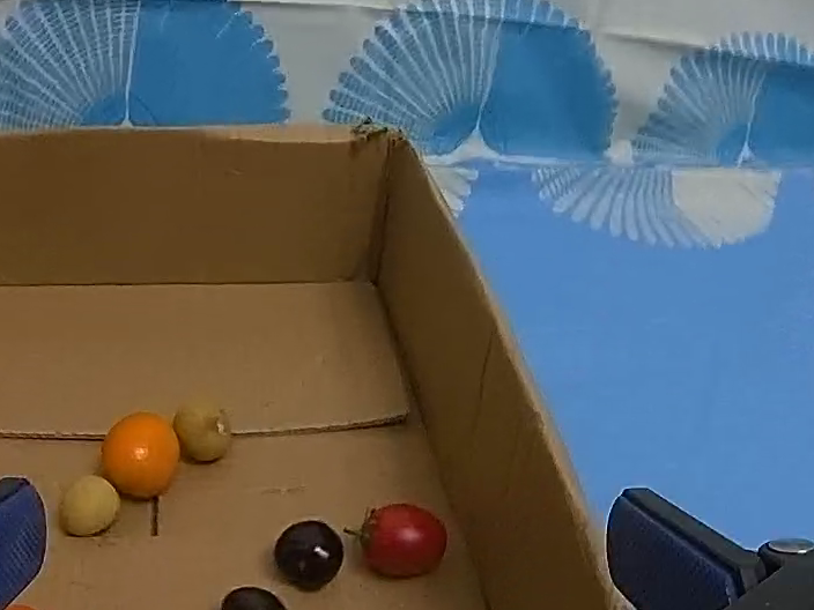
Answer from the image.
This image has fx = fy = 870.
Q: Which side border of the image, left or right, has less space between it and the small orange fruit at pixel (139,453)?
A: left
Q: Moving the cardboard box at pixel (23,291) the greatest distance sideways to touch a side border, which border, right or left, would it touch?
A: right
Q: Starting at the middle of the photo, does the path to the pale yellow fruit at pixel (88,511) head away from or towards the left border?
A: towards
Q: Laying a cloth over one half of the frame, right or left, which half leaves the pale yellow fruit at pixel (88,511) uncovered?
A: right
